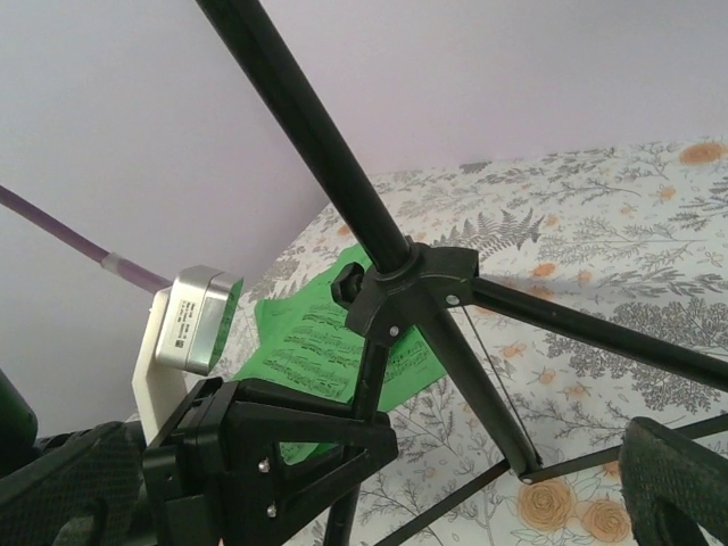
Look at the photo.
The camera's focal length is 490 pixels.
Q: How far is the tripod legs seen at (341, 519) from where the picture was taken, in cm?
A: 24.6cm from the camera.
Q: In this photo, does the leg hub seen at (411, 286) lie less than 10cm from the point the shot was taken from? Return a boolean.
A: False
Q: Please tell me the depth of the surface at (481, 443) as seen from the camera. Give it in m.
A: The surface at (481, 443) sits about 0.390m away.
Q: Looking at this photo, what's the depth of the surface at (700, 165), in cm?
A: It's 49.2cm away.
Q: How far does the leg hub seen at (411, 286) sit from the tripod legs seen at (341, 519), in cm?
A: Looks like 12.7cm.
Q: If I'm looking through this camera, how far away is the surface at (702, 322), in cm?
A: The depth is 36.6cm.
